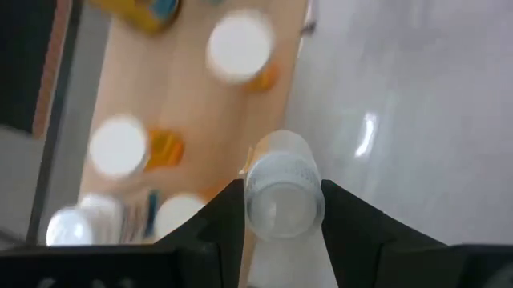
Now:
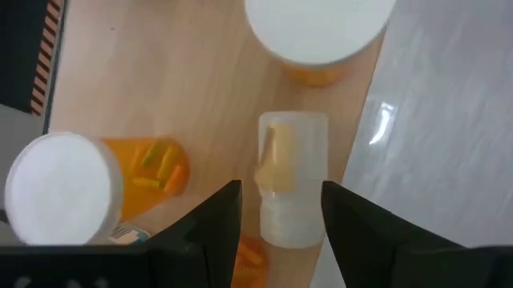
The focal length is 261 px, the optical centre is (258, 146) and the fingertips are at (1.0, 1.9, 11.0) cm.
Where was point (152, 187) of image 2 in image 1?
[160, 159]
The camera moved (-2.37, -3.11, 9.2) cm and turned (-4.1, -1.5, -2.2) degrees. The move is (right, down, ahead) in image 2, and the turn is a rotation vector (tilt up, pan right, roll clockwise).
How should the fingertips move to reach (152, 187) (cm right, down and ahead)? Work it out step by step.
Match in image 1: (160, 159)
Lens distortion: small
With the camera's turn undone = (160, 159) rotated by (4.1, 1.5, 2.2) degrees = (168, 137)
Disparity in y = 137 − 187 = -50 px
Pixels from centre = 137 − 146 = -9 px
Depth = (focal length × move down − pixels from centre × move ahead) ÷ disparity = (261 × (-3.11) − (-9) × 9.2) ÷ (-50) = (-811.71 − (-82.8)) ÷ (-50) = -728.91 ÷ (-50) = 14.6 cm
Right of the camera = (x − centre x) × depth ÷ focal length = (152 − 258) × 14.6 ÷ 261 = -5.9 cm
Down from the camera = (y − centre y) × depth ÷ focal length = (187 − 146) × 14.6 ÷ 261 = 2.3 cm
From the fingertips = (right, down, depth) − fingertips = (-5.9, 2.3, 14.6) − (1.0, 1.9, 11.0) = (-6.9, 0.4, 3.6) cm
Would closing now pinch that exact spot? no
